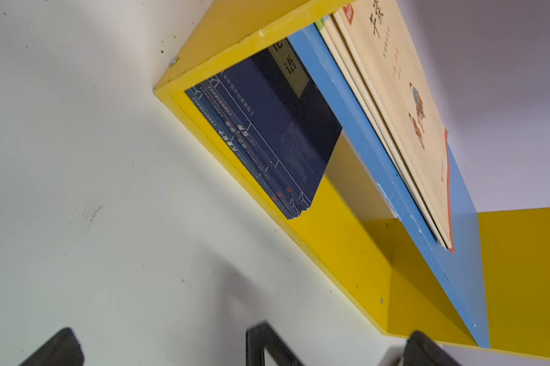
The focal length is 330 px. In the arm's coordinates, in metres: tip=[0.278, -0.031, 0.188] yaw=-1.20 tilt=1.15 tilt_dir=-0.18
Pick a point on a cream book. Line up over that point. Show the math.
Cream book: pixel (372, 48)
Spot straight below the gripper: (30, 329)
Error right in the image ≈ 0.134 m
Error up in the image ≈ 0.179 m
Image right, in the arm's axes = (cos(yaw), sin(yaw)) = (cos(-1.20), sin(-1.20)) = (0.362, -0.932)
Image up, in the arm's axes = (-sin(yaw), cos(yaw)) = (0.932, 0.362)
Move = error right · image right + error up · image up = 0.134 · (0.362, -0.932) + 0.179 · (0.932, 0.362) = (0.215, -0.060) m
Goal = tip + move = (0.278, -0.031) + (0.215, -0.060) = (0.493, -0.091) m
Length of the move = √(0.215² + (-0.060)²) = 0.223 m
Already lined up (within 0.02 m)? 0.223 ≥ 0.02, so no
